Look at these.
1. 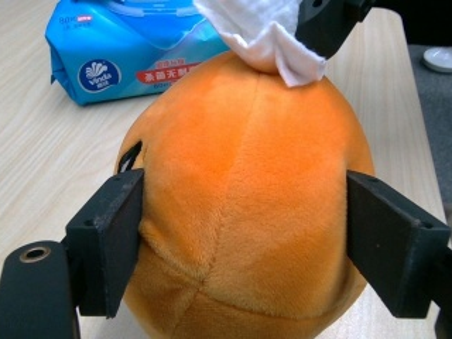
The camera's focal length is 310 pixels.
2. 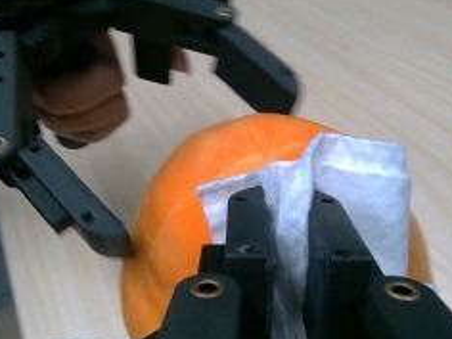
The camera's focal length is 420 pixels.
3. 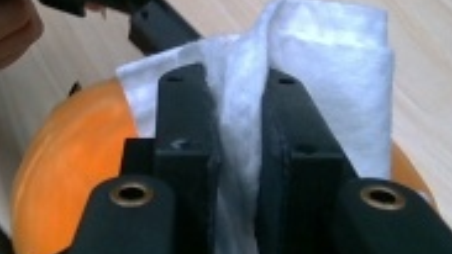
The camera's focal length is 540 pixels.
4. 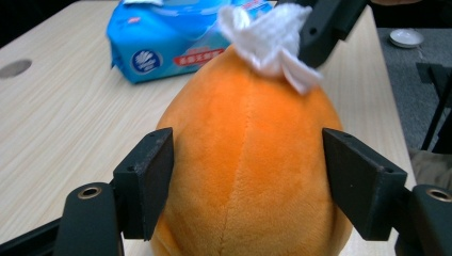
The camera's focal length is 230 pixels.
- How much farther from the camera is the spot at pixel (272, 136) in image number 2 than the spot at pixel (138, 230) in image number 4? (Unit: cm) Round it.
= 7
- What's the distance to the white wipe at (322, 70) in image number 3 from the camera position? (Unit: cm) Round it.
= 11
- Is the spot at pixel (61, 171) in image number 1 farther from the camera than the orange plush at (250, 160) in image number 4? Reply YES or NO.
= YES
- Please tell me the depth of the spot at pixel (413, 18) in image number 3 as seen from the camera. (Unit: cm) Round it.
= 30
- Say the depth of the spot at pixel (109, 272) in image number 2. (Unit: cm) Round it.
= 26
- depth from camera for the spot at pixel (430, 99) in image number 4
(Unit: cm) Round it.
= 105
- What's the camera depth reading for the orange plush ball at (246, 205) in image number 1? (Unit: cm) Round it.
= 7
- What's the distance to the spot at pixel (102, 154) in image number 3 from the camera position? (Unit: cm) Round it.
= 12
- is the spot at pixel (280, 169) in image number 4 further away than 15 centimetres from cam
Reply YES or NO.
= NO
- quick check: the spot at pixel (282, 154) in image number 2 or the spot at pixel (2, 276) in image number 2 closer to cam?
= spot at pixel (282, 154) in image number 2
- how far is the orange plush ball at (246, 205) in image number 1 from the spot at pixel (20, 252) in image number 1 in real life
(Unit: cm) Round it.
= 5
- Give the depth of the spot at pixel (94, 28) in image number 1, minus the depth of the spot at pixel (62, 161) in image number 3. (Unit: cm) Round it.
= 11
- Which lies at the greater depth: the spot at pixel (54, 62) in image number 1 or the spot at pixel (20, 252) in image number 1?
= spot at pixel (54, 62) in image number 1
